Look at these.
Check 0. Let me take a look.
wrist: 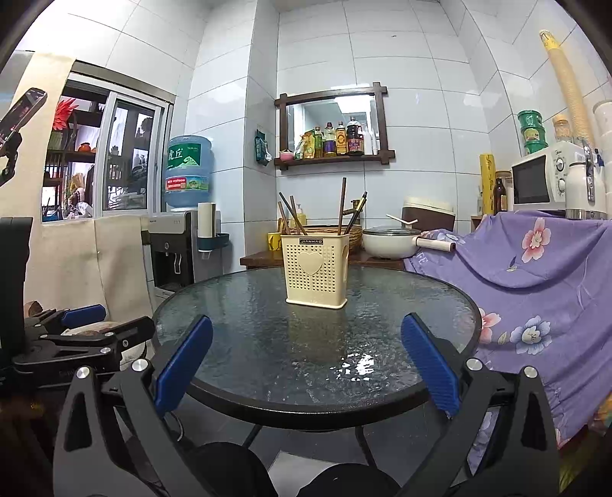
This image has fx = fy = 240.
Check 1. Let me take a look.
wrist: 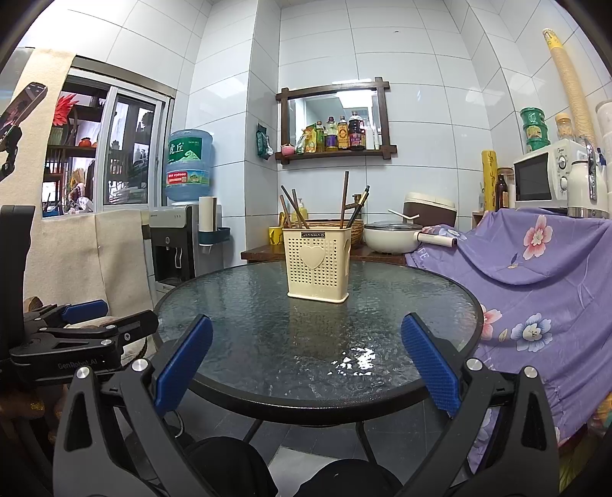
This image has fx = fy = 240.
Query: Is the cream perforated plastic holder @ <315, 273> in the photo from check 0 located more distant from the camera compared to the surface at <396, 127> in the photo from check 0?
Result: No.
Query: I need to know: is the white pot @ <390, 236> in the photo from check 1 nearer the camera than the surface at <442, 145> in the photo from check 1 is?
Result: Yes.
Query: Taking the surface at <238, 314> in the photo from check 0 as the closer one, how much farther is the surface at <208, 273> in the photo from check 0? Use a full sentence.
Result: How much farther the surface at <208, 273> in the photo from check 0 is than the surface at <238, 314> in the photo from check 0 from the camera: 0.698 m.
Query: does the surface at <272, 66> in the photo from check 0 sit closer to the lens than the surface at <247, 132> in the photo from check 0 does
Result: No.
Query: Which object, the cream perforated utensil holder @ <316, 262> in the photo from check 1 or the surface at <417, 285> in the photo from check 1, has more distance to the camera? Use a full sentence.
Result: Between the cream perforated utensil holder @ <316, 262> in the photo from check 1 and the surface at <417, 285> in the photo from check 1, the one lying at greater depth is the surface at <417, 285> in the photo from check 1.
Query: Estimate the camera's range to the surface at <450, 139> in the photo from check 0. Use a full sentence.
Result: Looking through the camera, the surface at <450, 139> in the photo from check 0 is about 1.176 m away.
